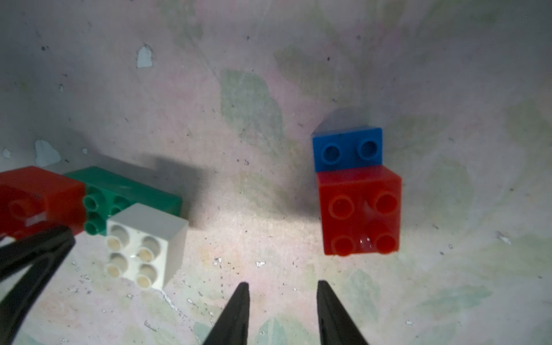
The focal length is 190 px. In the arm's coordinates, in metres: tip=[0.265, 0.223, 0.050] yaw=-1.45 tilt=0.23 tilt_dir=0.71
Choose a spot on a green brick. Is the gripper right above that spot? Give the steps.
Green brick: pixel (113, 192)
Going straight down, the gripper lands at: (285, 241)
Offset right in the image ≈ -0.097 m
Offset up in the image ≈ 0.035 m
Image right, in the arm's axes = (cos(yaw), sin(yaw)) = (cos(-1.45), sin(-1.45)) = (0.121, -0.993)
Image up, in the arm's axes = (-sin(yaw), cos(yaw)) = (0.993, 0.121)
Move = offset right × image right + offset up × image up = -0.097 × (0.121, -0.993) + 0.035 × (0.993, 0.121) = (0.023, 0.101) m
Target = tip + move = (0.265, 0.223) + (0.023, 0.101) = (0.288, 0.324) m
Length of the move = √(0.023² + 0.101²) = 0.104 m
Lined up (within 0.02 m)? 0.104 ≥ 0.02, so no
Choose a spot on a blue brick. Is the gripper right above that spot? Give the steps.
Blue brick: pixel (348, 149)
Going straight down, the gripper lands at: (285, 241)
Offset right in the image ≈ 0.030 m
Offset up in the image ≈ 0.061 m
Image right, in the arm's axes = (cos(yaw), sin(yaw)) = (cos(-1.45), sin(-1.45)) = (0.121, -0.993)
Image up, in the arm's axes = (-sin(yaw), cos(yaw)) = (0.993, 0.121)
Move = offset right × image right + offset up × image up = 0.030 × (0.121, -0.993) + 0.061 × (0.993, 0.121) = (0.064, -0.022) m
Target = tip + move = (0.265, 0.223) + (0.064, -0.022) = (0.329, 0.201) m
Length of the move = √(0.064² + (-0.022)²) = 0.068 m
Lined up (within 0.02 m)? 0.068 ≥ 0.02, so no
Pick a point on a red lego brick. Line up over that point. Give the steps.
Red lego brick: pixel (359, 193)
Going straight down, the gripper lands at: (285, 241)
Offset right in the image ≈ 0.032 m
Offset up in the image ≈ 0.047 m
Image right, in the arm's axes = (cos(yaw), sin(yaw)) = (cos(-1.45), sin(-1.45)) = (0.121, -0.993)
Image up, in the arm's axes = (-sin(yaw), cos(yaw)) = (0.993, 0.121)
Move = offset right × image right + offset up × image up = 0.032 × (0.121, -0.993) + 0.047 × (0.993, 0.121) = (0.051, -0.026) m
Target = tip + move = (0.265, 0.223) + (0.051, -0.026) = (0.316, 0.197) m
Length of the move = √(0.051² + (-0.026)²) = 0.057 m
Already lined up (within 0.02 m)? 0.057 ≥ 0.02, so no
